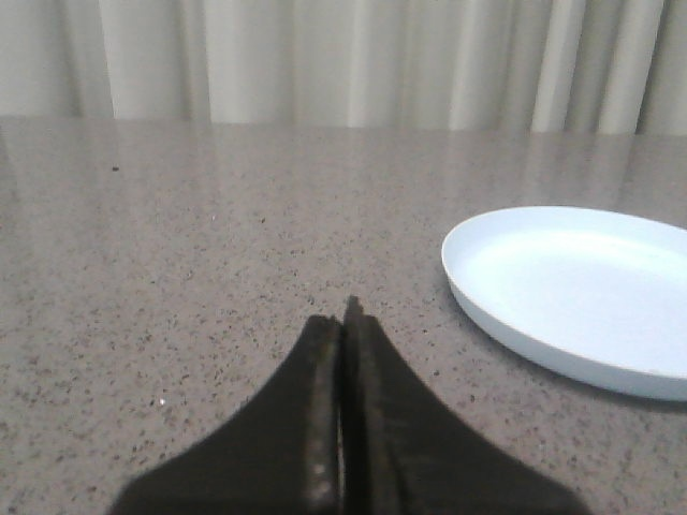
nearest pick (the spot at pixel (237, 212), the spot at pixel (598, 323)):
the spot at pixel (598, 323)
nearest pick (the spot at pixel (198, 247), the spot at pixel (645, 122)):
the spot at pixel (198, 247)
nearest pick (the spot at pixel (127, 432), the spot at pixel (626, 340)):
the spot at pixel (127, 432)
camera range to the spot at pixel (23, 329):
26 cm
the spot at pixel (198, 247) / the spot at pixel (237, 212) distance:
7 cm
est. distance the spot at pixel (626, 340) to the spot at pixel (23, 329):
30 cm
